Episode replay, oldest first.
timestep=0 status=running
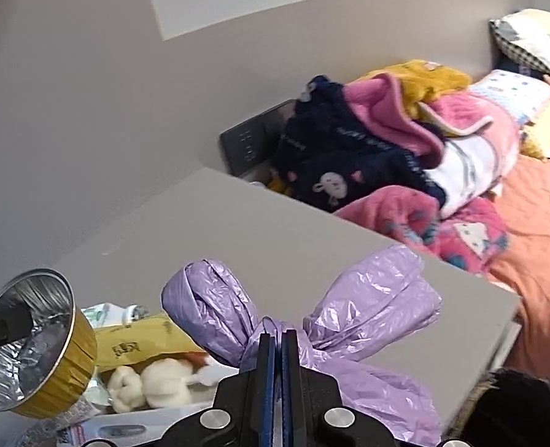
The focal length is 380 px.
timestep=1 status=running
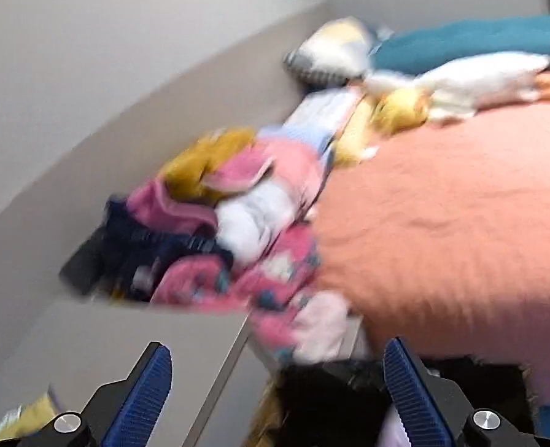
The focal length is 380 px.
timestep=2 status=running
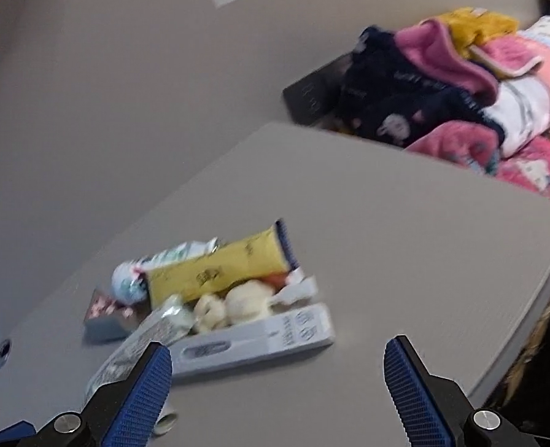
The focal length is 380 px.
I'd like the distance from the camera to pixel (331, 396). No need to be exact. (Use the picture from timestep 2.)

24 cm

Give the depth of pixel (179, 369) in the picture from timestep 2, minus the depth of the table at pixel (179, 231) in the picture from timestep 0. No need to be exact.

-20 cm

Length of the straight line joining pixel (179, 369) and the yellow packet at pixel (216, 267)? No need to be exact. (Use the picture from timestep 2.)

9 cm

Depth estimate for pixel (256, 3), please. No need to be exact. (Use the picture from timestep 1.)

151 cm

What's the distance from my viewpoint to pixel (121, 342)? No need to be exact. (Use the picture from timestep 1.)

48 cm

